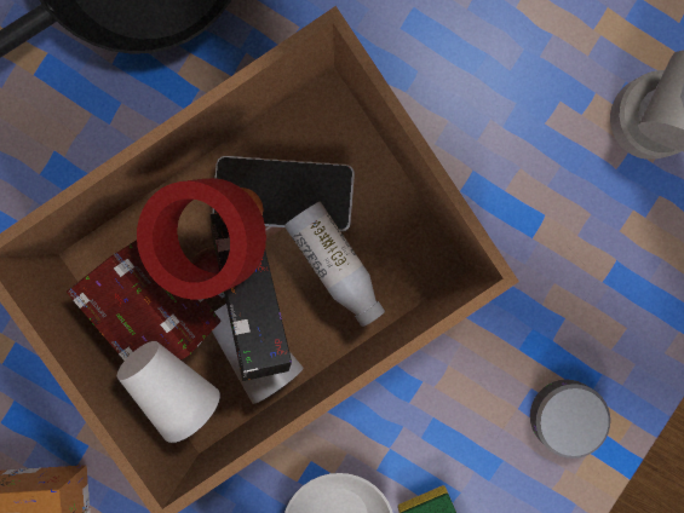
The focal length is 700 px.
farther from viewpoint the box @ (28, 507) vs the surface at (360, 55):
box @ (28, 507)
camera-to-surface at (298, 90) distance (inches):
31
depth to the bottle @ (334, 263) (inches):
28
